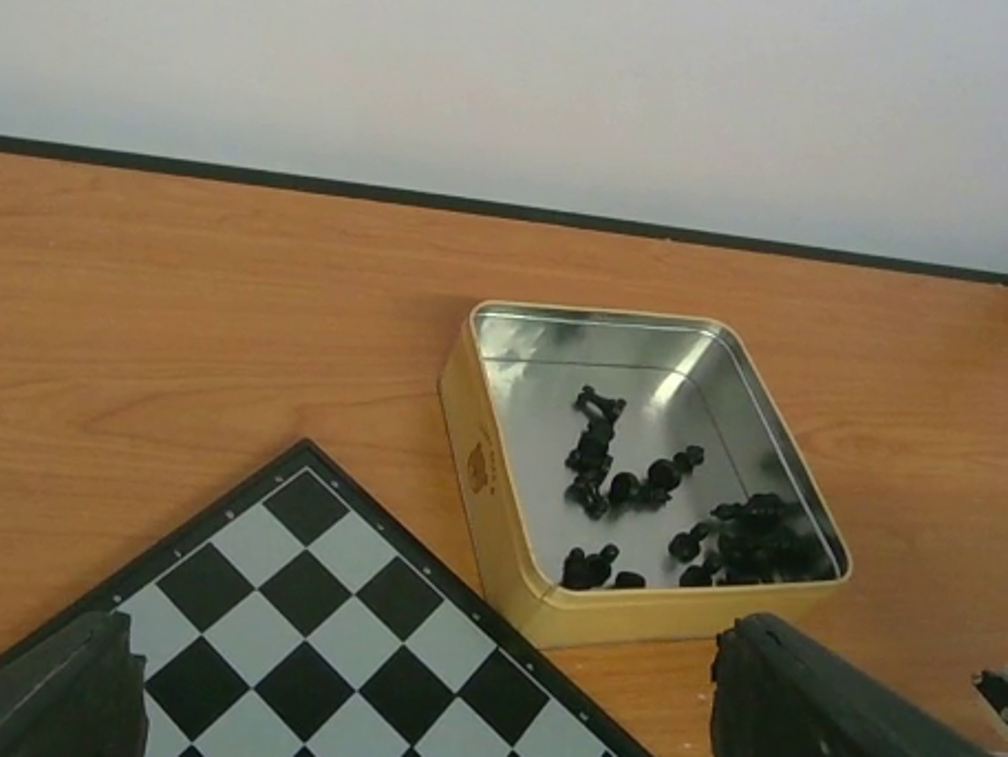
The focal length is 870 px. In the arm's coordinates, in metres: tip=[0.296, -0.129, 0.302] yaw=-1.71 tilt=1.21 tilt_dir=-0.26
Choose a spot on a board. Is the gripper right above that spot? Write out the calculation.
Board: pixel (354, 722)
Spot straight below the gripper: below the image
Offset right in the image ≈ 0.047 m
Offset up in the image ≈ 0.097 m
Image right, in the arm's axes = (cos(yaw), sin(yaw)) = (cos(-1.71), sin(-1.71)) = (-0.139, -0.990)
Image up, in the arm's axes = (-sin(yaw), cos(yaw)) = (0.990, -0.139)
Move = offset right × image right + offset up × image up = 0.047 × (-0.139, -0.990) + 0.097 × (0.990, -0.139) = (0.089, -0.060) m
Target = tip + move = (0.296, -0.129) + (0.089, -0.060) = (0.385, -0.189) m
Length of the move = √(0.089² + (-0.060)²) = 0.107 m
Lined up (within 0.02 m)? 0.107 ≥ 0.02, so no
